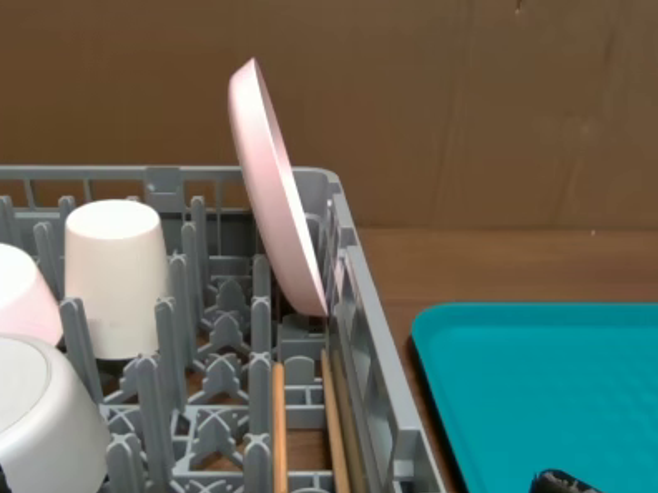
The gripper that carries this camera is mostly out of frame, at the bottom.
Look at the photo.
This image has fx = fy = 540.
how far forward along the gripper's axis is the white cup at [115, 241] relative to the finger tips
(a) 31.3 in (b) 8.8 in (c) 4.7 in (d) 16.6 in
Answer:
b
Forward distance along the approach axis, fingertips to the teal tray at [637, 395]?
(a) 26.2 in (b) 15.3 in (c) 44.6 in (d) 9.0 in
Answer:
d
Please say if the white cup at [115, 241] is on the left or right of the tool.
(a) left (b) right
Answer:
a
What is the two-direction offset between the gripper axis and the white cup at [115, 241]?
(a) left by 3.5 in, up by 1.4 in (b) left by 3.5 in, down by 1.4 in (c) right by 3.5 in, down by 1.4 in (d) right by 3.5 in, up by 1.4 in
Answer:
b
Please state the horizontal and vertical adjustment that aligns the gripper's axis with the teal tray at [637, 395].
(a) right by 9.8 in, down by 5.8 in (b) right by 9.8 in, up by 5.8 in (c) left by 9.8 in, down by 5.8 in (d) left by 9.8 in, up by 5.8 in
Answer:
a
